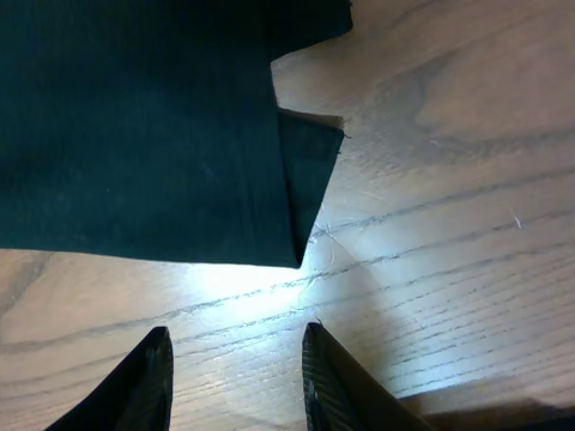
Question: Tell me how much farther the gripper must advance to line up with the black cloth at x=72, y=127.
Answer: About 0.080m, forward only.

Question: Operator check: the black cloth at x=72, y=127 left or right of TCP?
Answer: Left.

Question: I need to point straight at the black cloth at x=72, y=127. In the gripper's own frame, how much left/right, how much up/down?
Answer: The gripper should go 0.064m left and 0.039m up.

